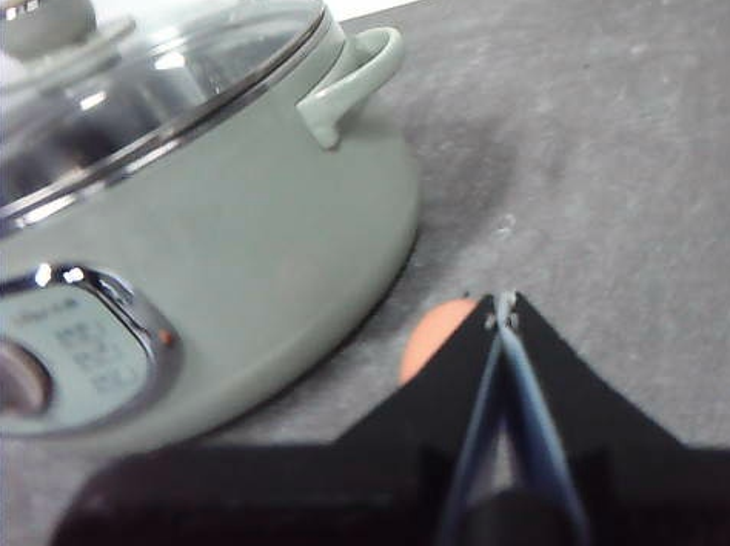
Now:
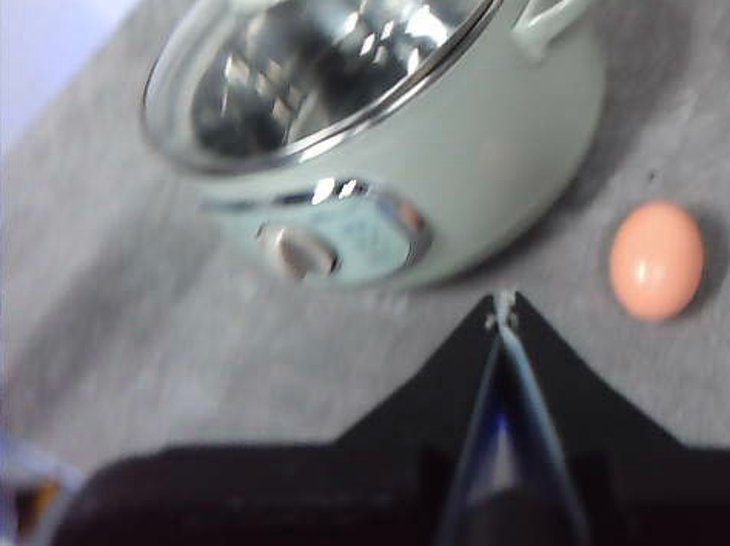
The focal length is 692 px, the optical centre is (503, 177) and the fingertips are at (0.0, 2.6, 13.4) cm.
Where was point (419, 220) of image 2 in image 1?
[169, 329]
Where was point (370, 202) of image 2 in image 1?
[98, 295]
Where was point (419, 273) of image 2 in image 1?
[168, 410]
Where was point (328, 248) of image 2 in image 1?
[38, 363]
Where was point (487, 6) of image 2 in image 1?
[269, 72]
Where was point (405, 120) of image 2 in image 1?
[152, 186]
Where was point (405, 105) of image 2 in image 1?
[152, 165]
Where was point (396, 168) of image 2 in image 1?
[138, 254]
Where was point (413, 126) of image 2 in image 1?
[162, 197]
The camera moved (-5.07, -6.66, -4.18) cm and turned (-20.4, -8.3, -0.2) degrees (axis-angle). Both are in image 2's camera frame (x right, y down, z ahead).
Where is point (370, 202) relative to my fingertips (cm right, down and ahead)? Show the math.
In image 1: (98, 295)
Lens distortion: small
With the camera's turn undone = (98, 295) rotated by (20.4, 8.3, 0.2) degrees = (222, 45)
Disparity in y = 45 - 202 = -157 px
Pixels from centre = 45 - 177 = -132 px
Depth = (focal length * move down - pixels from centre * move ahead) / disparity = (692 * (-6.66) - (-132) * (-4.18)) / (-157) = (-4608.72 - 551.76) / (-157) = -5160.48 / (-157) = 32.9 cm
Right of the camera = (x - centre x) * depth / focal length = (370 - 503) * 32.9 / 692 = -6.3 cm
Down from the camera = (y - centre y) * depth / focal length = (202 - 177) * 32.9 / 692 = 1.2 cm
Offset = (right, down, depth) - fingertips = (-6.3, 1.2, 32.9) - (0.0, 2.6, 13.4) = (-6.3, -1.4, 19.5) cm
Would the fingertips close on that exact spot? no
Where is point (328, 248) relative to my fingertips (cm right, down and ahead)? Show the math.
In image 1: (38, 363)
Lens distortion: small
With the camera's turn undone = (38, 363) rotated by (20.4, 8.3, 0.2) degrees = (182, 106)
Disparity in x = 182 - 328 = -146 px
Pixels from centre = 182 - 503 = -321 px
Depth = (focal length * move right - pixels from centre * move ahead) / disparity = (692 * (-5.07) - (-321) * (-4.18)) / (-146) = (-3508.44 - 1341.78) / (-146) = -4850.22 / (-146) = 33.2 cm
Right of the camera = (x - centre x) * depth / focal length = (328 - 503) * 33.2 / 692 = -8.4 cm
Down from the camera = (y - centre y) * depth / focal length = (248 - 177) * 33.2 / 692 = 3.4 cm
Offset = (right, down, depth) - fingertips = (-8.4, 3.4, 33.2) - (0.0, 2.6, 13.4) = (-8.4, 0.8, 19.8) cm
Would the fingertips close on that exact spot? no
